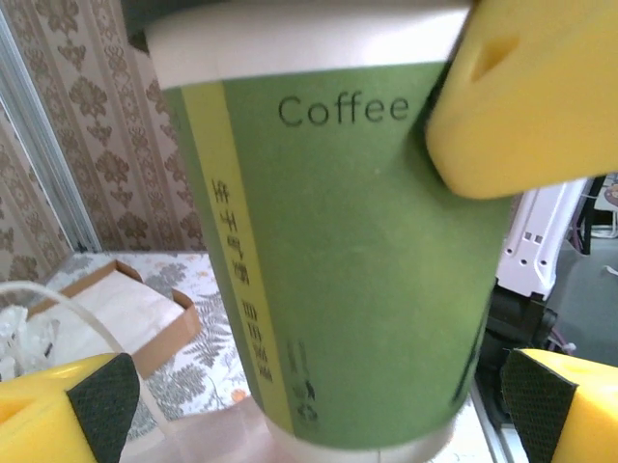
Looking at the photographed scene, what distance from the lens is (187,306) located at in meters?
0.565

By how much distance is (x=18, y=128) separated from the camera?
667 mm

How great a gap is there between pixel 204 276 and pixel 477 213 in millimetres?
673

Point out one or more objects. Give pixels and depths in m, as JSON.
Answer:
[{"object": "upright takeout coffee", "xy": [338, 270], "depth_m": 0.068}]

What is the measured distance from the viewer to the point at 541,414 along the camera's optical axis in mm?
79

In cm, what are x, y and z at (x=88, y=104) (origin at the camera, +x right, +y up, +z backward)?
(-40.2, 22.9, -66.9)

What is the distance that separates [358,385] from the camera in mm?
79

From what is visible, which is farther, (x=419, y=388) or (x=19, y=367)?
(x=19, y=367)

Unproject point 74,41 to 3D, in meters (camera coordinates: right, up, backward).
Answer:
(-0.391, 0.313, -0.612)

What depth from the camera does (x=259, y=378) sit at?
92 mm

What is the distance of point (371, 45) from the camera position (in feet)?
0.174

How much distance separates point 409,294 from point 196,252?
2.418 ft

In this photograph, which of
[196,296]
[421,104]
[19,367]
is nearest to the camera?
[421,104]

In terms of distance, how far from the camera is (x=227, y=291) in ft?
0.289

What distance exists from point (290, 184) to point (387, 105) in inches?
0.79

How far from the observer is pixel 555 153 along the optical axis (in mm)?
53

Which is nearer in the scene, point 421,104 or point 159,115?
point 421,104

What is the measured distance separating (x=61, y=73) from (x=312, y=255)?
2.526 ft
